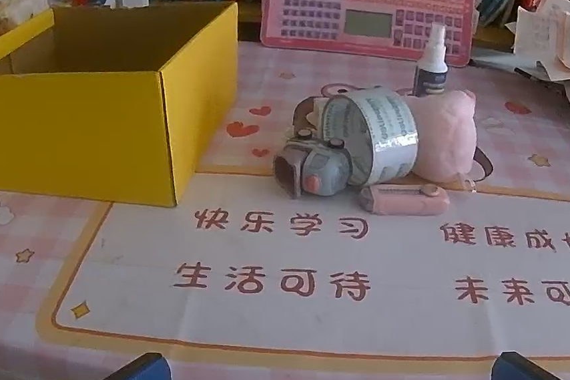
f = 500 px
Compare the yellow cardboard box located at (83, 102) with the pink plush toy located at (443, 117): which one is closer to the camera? The yellow cardboard box, I think.
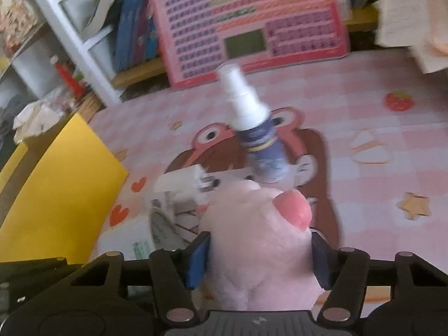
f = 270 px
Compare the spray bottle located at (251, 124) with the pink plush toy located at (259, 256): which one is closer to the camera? The pink plush toy, I think.
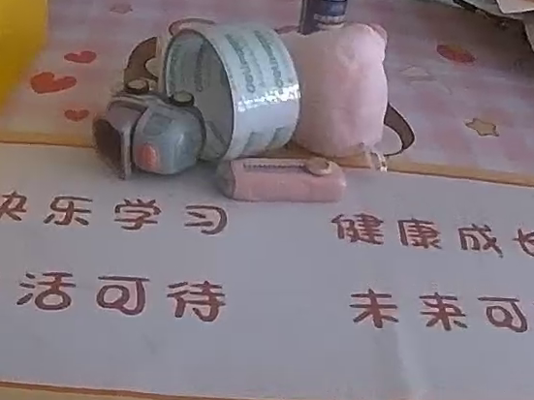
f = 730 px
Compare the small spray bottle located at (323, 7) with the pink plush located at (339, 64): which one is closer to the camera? The pink plush, I think.
